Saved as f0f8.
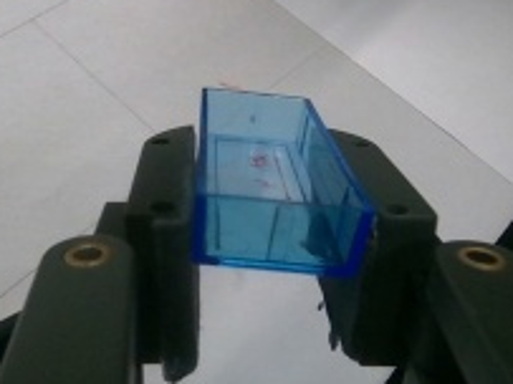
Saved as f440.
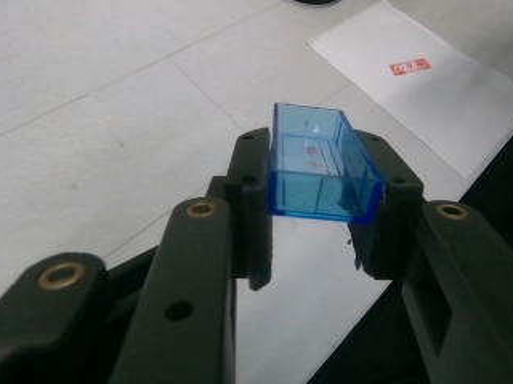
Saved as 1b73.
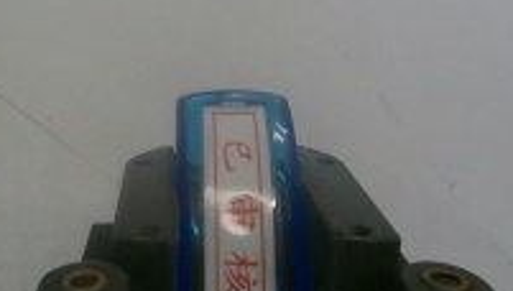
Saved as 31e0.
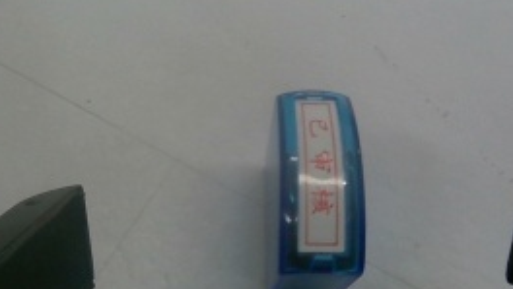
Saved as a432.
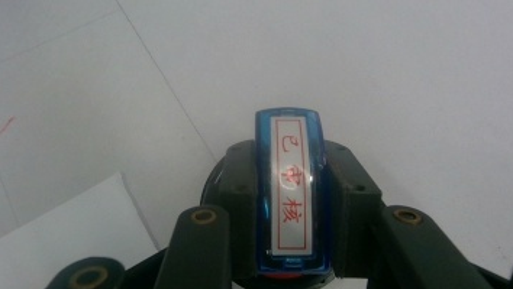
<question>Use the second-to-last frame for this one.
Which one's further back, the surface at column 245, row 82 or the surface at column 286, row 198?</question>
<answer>Checking the surface at column 245, row 82 against the surface at column 286, row 198, the farther from the camera turns out to be the surface at column 245, row 82.</answer>
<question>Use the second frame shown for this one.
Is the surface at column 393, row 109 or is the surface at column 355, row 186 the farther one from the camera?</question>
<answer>Of the surface at column 393, row 109 and the surface at column 355, row 186, the more remote from the camera is the surface at column 393, row 109.</answer>
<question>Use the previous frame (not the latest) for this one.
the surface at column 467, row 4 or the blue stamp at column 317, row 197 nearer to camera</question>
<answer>Looking at the surface at column 467, row 4 and the blue stamp at column 317, row 197, what sits nearer the lens is the blue stamp at column 317, row 197.</answer>
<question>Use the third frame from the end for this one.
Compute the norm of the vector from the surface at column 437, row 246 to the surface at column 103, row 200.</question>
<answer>The segment joining the surface at column 437, row 246 and the surface at column 103, row 200 has a length of 11.2 cm.</answer>
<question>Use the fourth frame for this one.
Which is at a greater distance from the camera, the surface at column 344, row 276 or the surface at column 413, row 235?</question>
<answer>Given the surface at column 344, row 276 and the surface at column 413, row 235, the farther one from the lens is the surface at column 413, row 235.</answer>
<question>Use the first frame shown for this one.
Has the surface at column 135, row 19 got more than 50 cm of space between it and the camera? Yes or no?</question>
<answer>no</answer>
